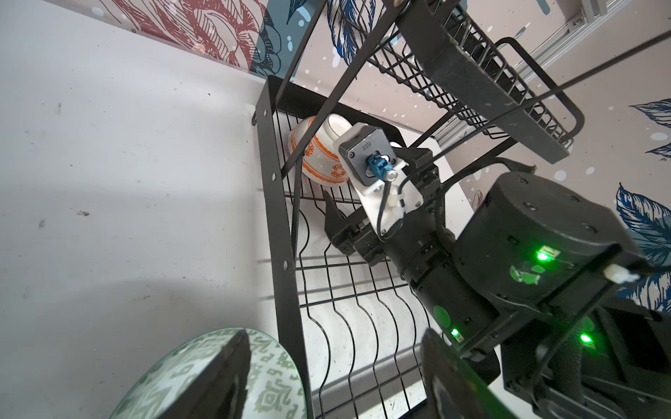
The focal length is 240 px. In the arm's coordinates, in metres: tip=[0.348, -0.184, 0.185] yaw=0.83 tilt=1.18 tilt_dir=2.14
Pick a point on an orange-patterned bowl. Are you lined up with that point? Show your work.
Orange-patterned bowl: at (322, 168)
Where the gripper would land if it went straight down: (228, 370)
Gap right in the picture ≈ 0.059 m
Gap up in the picture ≈ 0.218 m
Picture right, in the arm's axes = (cos(yaw), sin(yaw)) = (cos(0.83), sin(0.83)) = (0.675, 0.738)
Picture up, in the arm's axes = (-sin(yaw), cos(yaw)) = (-0.738, 0.675)
Move = gap right × picture right + gap up × picture up = 0.059 × (0.675, 0.738) + 0.218 × (-0.738, 0.675) = (-0.121, 0.191) m
Target = tip + move = (0.348, -0.184) + (-0.121, 0.191) = (0.227, 0.007) m
Distance to move = √((-0.121)² + 0.191²) = 0.226 m
Lined up (within 0.02 m)? 0.226 ≥ 0.02, so no
